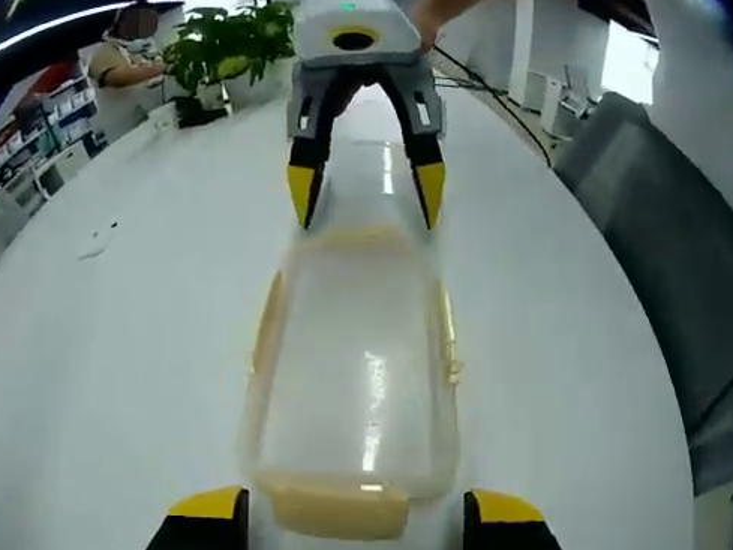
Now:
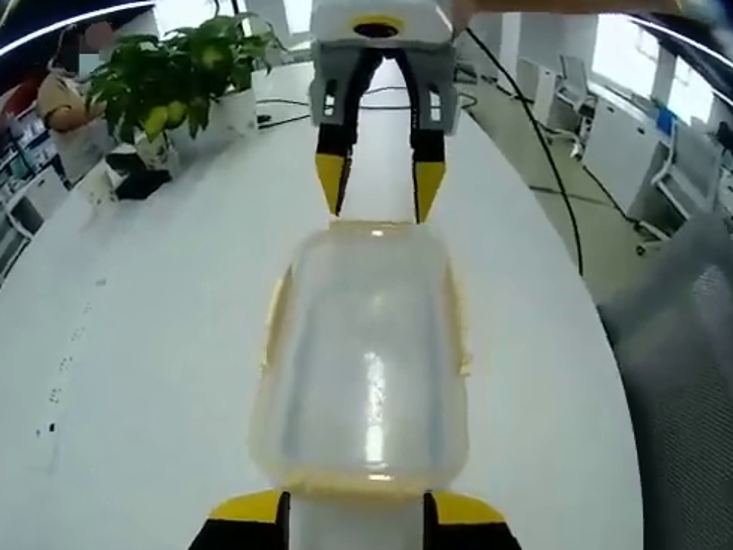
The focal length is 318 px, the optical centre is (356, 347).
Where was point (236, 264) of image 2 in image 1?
hidden
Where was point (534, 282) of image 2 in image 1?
[501, 152]
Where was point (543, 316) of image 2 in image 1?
[508, 163]
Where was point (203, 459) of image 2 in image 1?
[263, 200]
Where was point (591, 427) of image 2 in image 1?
[552, 209]
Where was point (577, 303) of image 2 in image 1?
[535, 165]
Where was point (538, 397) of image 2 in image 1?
[506, 187]
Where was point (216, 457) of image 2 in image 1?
[275, 198]
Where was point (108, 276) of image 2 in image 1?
[180, 155]
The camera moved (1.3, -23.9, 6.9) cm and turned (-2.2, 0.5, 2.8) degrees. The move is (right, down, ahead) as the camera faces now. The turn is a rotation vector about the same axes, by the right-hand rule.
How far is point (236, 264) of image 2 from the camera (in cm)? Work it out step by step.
In image 1: hidden, so can't triangulate
Estimated depth ≈ 31.0 cm
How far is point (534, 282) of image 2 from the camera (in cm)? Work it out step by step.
In image 1: (501, 152)
Lens distortion: too large to triangulate
Estimated depth ≈ 27.7 cm
